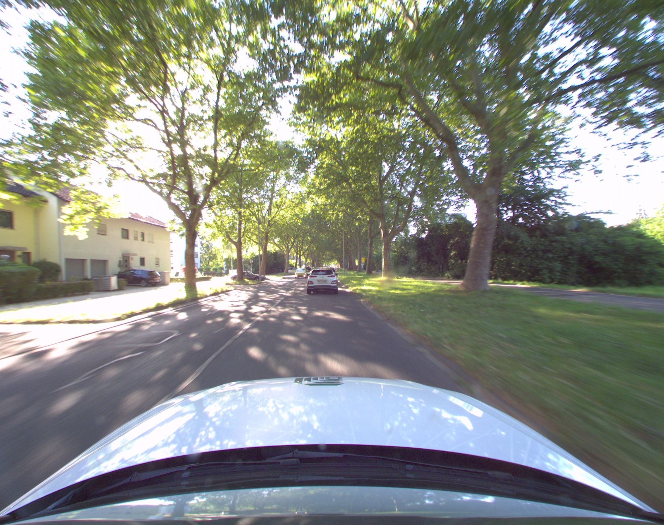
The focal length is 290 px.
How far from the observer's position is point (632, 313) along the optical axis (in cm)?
699

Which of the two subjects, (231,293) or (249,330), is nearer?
(249,330)

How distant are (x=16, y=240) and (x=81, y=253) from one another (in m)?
4.13

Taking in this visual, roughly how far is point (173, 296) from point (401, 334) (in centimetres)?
1200

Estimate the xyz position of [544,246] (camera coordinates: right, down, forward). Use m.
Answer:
(13.98, -1.02, 20.51)

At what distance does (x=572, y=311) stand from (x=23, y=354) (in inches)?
460

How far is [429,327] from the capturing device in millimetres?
6303

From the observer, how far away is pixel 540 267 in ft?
65.1

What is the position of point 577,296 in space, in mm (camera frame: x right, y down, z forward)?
(8449, 1175, 10795)

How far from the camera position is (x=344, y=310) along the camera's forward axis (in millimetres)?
10340

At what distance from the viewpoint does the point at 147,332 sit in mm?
6932

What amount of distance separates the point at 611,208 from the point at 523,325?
20978 millimetres

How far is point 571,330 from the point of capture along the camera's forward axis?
5427 mm

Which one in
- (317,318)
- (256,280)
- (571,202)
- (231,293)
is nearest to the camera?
(317,318)

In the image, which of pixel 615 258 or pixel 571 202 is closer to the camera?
pixel 615 258

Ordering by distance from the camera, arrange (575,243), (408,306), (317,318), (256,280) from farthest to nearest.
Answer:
(256,280) → (575,243) → (408,306) → (317,318)

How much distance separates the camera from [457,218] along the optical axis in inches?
1269

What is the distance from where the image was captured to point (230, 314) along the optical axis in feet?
31.6

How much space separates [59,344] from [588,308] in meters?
11.9

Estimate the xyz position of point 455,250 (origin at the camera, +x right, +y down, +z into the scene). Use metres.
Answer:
(10.91, -1.02, 27.11)

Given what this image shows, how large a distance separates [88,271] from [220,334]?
80.0ft

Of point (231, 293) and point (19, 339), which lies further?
point (231, 293)

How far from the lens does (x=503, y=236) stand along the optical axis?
23240 millimetres
